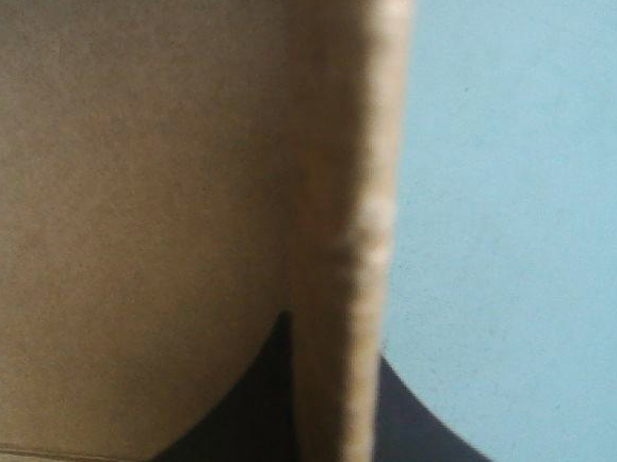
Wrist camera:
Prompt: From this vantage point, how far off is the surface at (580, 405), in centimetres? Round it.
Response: 39 centimetres

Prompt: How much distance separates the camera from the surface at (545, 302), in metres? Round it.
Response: 0.40 metres

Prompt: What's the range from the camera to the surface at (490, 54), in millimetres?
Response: 434 millimetres

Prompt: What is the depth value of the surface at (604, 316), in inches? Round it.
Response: 16 inches

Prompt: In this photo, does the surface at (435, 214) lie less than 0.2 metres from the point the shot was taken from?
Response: no

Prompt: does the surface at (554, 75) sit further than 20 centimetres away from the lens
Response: yes

